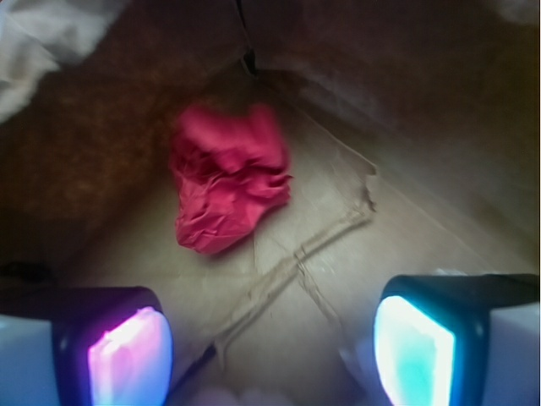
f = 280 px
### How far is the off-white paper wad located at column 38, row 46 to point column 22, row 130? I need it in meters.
Best guess: 0.075 m.

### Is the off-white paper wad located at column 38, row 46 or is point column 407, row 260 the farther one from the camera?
It would be point column 407, row 260.

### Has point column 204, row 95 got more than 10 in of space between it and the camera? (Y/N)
N

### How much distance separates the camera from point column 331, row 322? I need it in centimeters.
Roughly 11.5 cm from the viewpoint.

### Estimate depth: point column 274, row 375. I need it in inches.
That's 4.4 in.

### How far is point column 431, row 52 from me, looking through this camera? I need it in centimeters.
About 9.6 cm.

